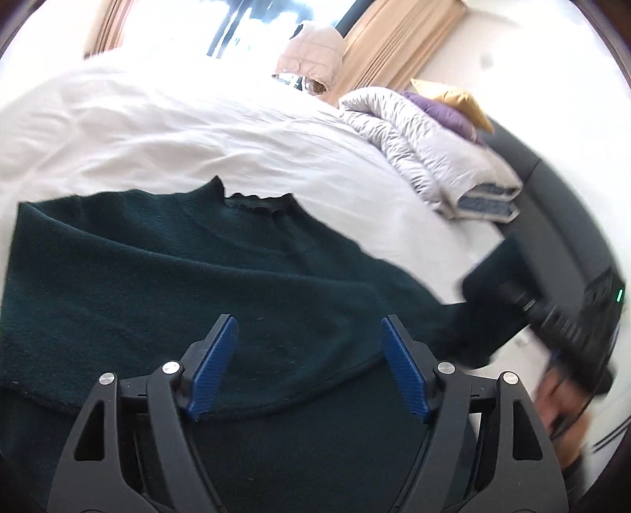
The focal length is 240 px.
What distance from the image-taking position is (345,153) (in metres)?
0.69

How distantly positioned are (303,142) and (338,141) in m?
0.24

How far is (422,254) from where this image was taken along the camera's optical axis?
20.61 inches

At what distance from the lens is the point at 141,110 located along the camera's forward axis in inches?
12.15

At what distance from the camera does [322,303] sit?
24.6cm

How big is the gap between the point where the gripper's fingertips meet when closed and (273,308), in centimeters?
8.8

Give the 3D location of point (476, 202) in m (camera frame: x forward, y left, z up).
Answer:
(0.894, -0.750, 0.235)

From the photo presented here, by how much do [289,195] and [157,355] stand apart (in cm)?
24.9

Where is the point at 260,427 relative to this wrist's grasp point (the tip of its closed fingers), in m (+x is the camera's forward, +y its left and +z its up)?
(0.008, 0.034, -0.085)

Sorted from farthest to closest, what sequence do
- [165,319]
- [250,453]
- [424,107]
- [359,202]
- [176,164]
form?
[424,107] > [359,202] > [176,164] > [165,319] > [250,453]

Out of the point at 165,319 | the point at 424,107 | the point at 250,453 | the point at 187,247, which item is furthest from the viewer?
the point at 424,107

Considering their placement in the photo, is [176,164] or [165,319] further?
[176,164]

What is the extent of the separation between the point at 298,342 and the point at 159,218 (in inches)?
6.83

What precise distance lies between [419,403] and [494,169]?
1228 mm

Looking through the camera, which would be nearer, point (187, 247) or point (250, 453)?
point (250, 453)

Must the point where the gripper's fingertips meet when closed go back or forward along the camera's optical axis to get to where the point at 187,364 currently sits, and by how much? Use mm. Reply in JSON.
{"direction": "back", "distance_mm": 56}

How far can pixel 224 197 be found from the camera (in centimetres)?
26.7

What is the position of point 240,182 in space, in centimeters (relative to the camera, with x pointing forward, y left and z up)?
(32.7, 9.7, 10.3)

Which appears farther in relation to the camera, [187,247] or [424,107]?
[424,107]

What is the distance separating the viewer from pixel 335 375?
0.643ft

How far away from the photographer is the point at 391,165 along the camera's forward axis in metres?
1.00

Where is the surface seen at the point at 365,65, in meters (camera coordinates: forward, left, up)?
(1.692, -0.514, 1.720)

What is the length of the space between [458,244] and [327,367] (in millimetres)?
817

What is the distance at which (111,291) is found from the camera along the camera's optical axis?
0.14 meters

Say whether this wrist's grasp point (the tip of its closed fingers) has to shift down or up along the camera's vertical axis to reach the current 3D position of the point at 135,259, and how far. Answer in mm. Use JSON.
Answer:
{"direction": "up", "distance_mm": 31}

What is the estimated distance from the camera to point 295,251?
0.908 ft

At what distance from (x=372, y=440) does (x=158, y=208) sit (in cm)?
29.5
